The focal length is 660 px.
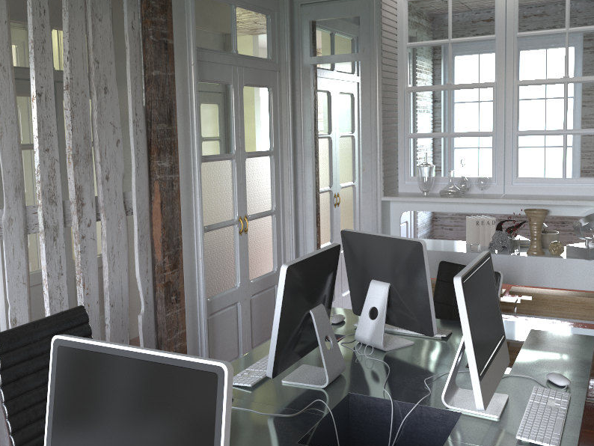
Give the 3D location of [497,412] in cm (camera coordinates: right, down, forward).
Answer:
(65, 61, 220)

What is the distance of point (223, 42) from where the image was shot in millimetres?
3969

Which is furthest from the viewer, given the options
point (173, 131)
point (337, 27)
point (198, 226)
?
point (337, 27)

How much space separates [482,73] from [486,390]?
2908 mm

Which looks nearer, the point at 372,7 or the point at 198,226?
the point at 198,226

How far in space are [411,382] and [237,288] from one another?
190 centimetres

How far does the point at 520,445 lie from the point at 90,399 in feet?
4.14

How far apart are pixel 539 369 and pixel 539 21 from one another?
8.49ft

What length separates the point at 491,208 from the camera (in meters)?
4.43

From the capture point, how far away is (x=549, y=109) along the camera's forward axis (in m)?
4.34

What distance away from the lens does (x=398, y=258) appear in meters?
2.79

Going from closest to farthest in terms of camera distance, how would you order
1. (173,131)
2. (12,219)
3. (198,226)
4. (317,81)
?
(12,219), (173,131), (198,226), (317,81)

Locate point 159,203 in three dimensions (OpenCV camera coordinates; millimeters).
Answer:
(-708, -98, 3386)

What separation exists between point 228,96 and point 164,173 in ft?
2.85

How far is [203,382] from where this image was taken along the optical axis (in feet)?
4.39

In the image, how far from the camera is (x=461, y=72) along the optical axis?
4.55m

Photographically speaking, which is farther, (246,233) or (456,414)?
(246,233)

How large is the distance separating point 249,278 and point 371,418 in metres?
2.10

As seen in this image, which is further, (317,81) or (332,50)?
(317,81)

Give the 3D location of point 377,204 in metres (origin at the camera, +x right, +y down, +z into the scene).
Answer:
(0.55, -0.13, 4.56)

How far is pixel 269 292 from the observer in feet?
15.2

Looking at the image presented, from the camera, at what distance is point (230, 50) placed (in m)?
4.05

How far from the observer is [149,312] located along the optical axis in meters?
3.42
